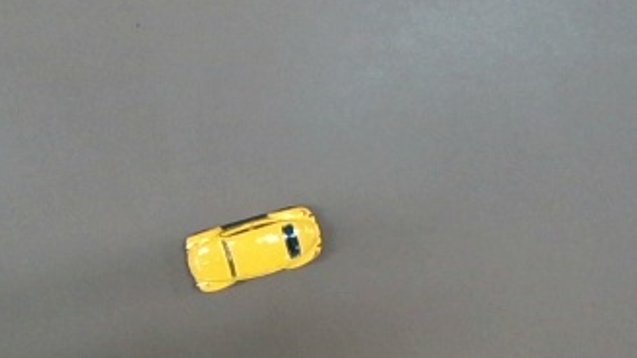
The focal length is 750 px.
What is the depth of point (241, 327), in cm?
61.0
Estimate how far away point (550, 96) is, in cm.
59.1
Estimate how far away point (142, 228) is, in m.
0.607
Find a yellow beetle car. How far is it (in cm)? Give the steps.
Location: (257, 251)
Edges: (189, 267), (320, 229)
Size in the image = sqrt((320 - 189)**2 + (267 - 229)**2) = 136 px
True size ~ 10.2 cm
Depth = focal length * true size / size in the image = 750 * 10.2 / 136 = 56.2 cm
